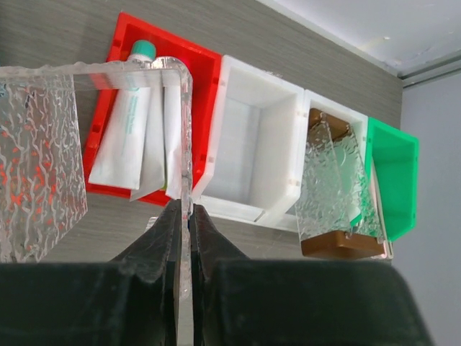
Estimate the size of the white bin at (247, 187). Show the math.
True span ≈ 18.4 cm
Edges: (240, 221), (272, 75)
Span in pixels = sqrt((272 - 240)^2 + (221 - 75)^2) = 149 px
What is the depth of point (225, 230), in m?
0.423
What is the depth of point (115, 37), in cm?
30.3
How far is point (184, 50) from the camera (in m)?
0.339
